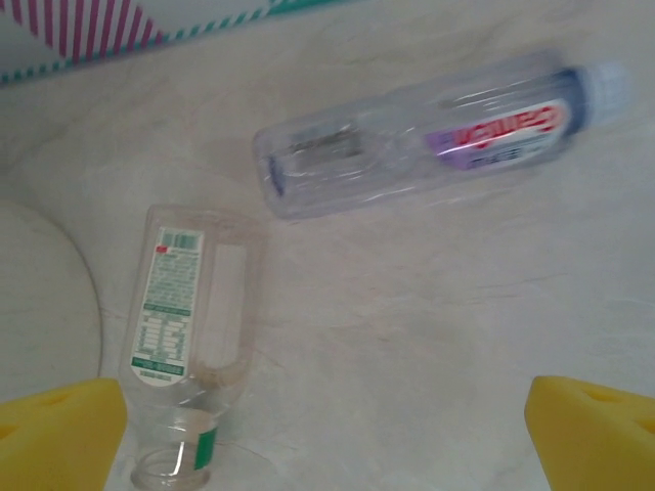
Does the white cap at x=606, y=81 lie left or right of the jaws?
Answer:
right
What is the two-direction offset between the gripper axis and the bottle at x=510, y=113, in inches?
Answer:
right: 3.4 in and up: 1.9 in
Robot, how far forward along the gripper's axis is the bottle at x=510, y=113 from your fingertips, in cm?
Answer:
12.1 cm
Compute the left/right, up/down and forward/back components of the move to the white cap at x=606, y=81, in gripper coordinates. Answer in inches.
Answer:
right: 5.2 in, up: 2.4 in and forward: 5.2 in
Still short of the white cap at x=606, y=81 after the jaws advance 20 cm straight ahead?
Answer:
no
